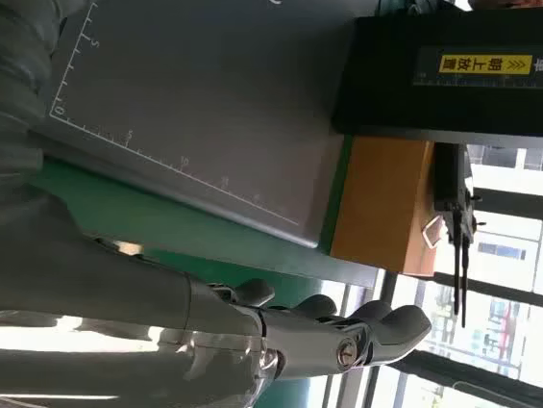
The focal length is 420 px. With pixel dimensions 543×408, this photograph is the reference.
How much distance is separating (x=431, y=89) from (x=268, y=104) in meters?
0.194

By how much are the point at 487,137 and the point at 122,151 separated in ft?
1.159

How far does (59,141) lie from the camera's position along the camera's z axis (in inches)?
9.70

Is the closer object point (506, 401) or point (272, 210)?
point (272, 210)

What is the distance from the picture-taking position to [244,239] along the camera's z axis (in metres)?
0.446

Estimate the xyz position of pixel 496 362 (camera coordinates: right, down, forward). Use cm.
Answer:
(153.6, 108.4, 266.6)

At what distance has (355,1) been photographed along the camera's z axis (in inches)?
19.28

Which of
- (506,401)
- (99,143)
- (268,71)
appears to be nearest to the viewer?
(99,143)

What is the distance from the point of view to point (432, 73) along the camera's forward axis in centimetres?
44.8

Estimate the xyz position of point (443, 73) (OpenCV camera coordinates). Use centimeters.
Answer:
(19.3, -14.6, 44.2)

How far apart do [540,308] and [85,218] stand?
3120 mm

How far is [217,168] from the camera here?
13.80 inches

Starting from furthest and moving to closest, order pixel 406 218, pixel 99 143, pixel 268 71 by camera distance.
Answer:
1. pixel 406 218
2. pixel 268 71
3. pixel 99 143

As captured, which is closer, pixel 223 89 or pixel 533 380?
pixel 223 89

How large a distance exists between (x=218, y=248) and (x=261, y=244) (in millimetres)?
71

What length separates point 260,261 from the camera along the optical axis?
19.05 inches

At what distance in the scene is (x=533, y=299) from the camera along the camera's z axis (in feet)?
8.707

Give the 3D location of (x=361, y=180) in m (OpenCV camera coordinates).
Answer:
(0.133, -0.034, 0.596)

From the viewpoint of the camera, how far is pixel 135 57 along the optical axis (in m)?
0.271

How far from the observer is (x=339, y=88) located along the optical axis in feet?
1.646

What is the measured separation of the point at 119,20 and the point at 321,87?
25.6cm

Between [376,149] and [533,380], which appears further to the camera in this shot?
[533,380]

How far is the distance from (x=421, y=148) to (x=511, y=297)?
272.2 centimetres
